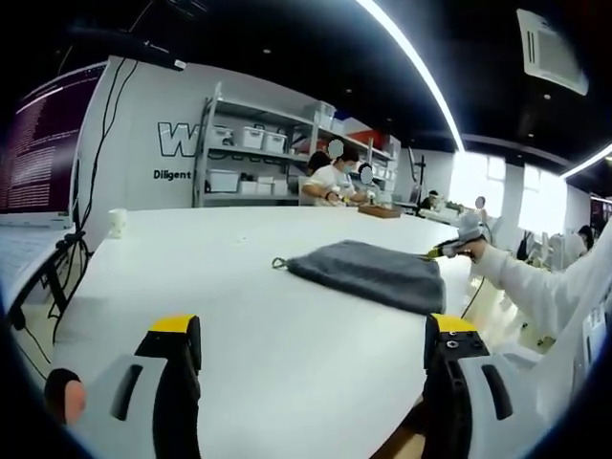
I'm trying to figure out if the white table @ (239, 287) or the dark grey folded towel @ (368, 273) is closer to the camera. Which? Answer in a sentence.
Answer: The white table is closer to the camera.
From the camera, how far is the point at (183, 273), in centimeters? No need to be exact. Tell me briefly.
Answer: Estimated at 34 centimetres.
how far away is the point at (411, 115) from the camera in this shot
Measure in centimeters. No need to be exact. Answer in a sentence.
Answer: The point at (411, 115) sits about 355 centimetres away.
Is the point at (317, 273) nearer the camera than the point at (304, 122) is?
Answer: yes
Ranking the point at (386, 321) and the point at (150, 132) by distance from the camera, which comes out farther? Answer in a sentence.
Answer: The farther one is the point at (150, 132).
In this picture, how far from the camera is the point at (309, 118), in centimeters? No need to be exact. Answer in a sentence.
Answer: The depth is 296 centimetres.
